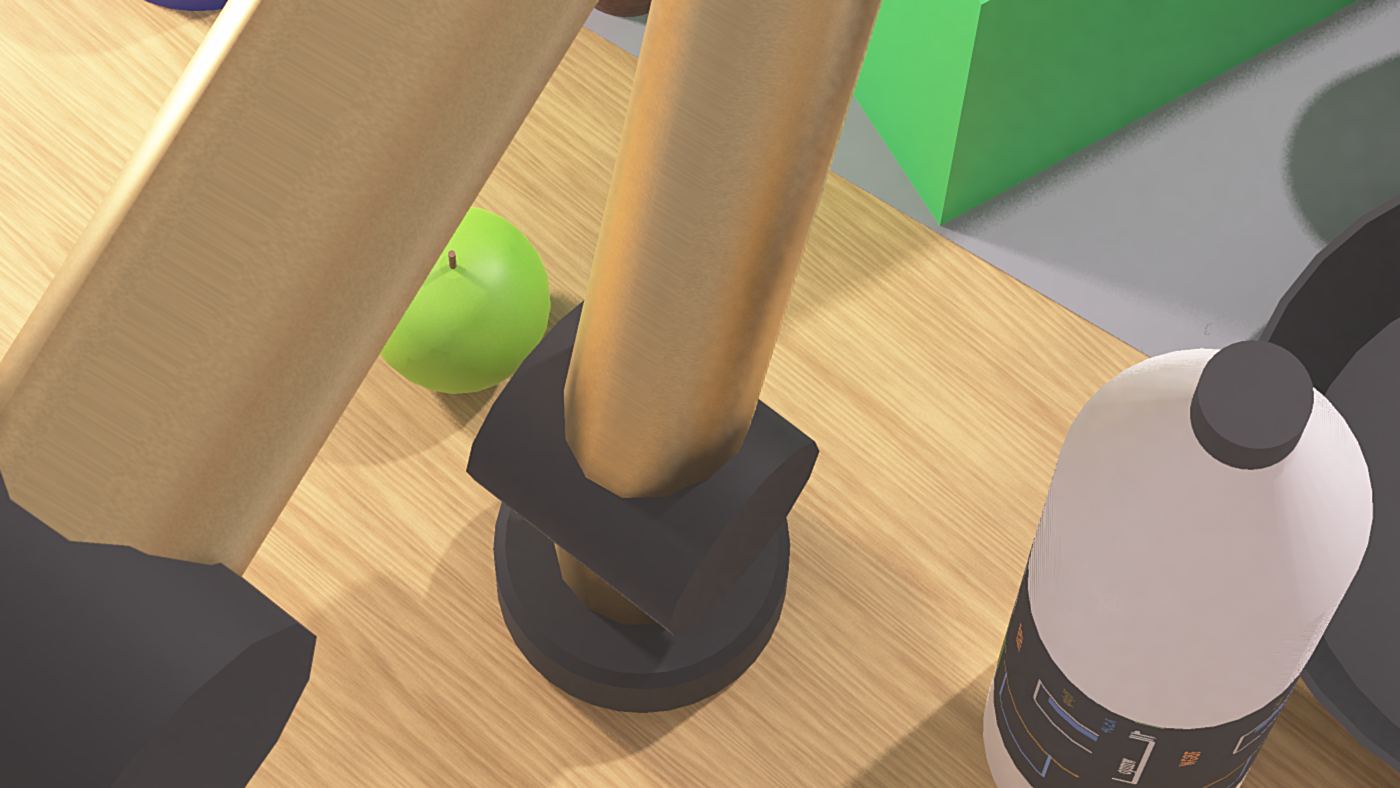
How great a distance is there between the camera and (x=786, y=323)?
1.361 metres

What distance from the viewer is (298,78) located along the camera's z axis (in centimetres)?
68.7

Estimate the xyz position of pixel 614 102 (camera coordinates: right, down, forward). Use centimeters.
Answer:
(-3.0, -10.2, 139.0)

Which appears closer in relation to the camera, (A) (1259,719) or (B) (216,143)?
(B) (216,143)

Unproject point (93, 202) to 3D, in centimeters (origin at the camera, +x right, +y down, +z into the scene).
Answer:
(-21.0, -6.6, 137.2)

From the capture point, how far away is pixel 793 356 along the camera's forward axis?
4.450ft

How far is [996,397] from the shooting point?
1352 mm

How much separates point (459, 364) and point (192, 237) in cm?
62.5

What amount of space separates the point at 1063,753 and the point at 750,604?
0.422 feet

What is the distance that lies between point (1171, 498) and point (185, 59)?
0.481m

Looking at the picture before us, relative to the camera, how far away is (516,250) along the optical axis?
4.311 ft

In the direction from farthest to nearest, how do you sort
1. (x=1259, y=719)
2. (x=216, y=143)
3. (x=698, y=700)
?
(x=698, y=700) → (x=1259, y=719) → (x=216, y=143)

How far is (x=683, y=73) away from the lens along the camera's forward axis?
3.299 feet

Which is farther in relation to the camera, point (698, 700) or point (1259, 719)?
point (698, 700)

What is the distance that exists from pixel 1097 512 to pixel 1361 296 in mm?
301

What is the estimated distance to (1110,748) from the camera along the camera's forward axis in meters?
1.182

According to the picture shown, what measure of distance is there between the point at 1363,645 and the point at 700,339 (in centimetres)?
32.3

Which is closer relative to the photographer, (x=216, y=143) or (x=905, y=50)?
(x=216, y=143)

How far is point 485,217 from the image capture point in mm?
1319

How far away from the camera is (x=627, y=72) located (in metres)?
1.394

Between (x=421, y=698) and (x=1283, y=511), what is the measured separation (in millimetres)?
366

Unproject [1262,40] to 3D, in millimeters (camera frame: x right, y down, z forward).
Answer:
(197, -124, 1390)

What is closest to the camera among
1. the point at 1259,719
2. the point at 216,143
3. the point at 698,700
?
the point at 216,143
